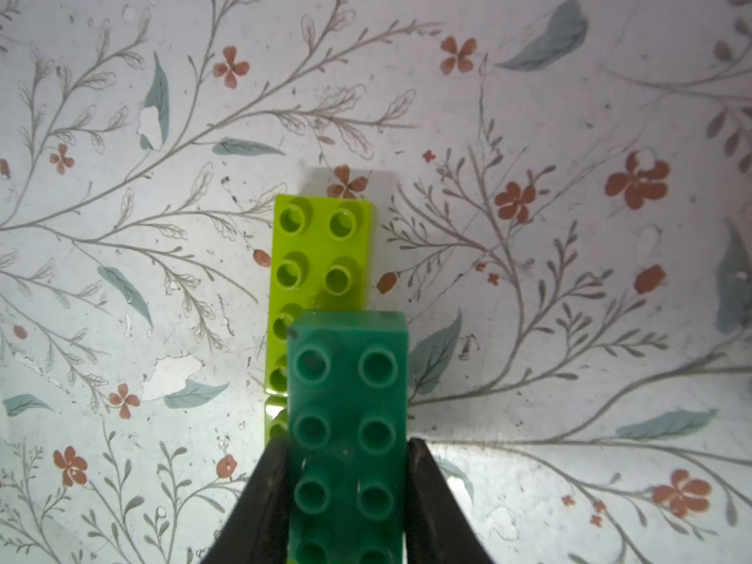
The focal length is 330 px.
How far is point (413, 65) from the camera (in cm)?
11.6
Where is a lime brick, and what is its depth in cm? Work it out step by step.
Position in the image: (323, 227)
Edge pixels: (270, 295), (366, 301)
Span in the image = √((366 - 270)² + (301 - 295)²) = 96 px
Actual span ≈ 3.3 cm
Distance from the camera = focal length × actual span / span in the image = 330 × 3.3 / 96 = 11.3 cm
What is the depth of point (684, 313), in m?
0.106
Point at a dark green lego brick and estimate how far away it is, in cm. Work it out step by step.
Position in the image: (346, 347)
Edge pixels: (290, 441), (406, 443)
Span in the image = √((406 - 290)² + (443 - 441)²) = 116 px
Actual span ≈ 3.0 cm
Distance from the camera = focal length × actual span / span in the image = 330 × 3.0 / 116 = 8.5 cm
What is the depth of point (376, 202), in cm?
12.2
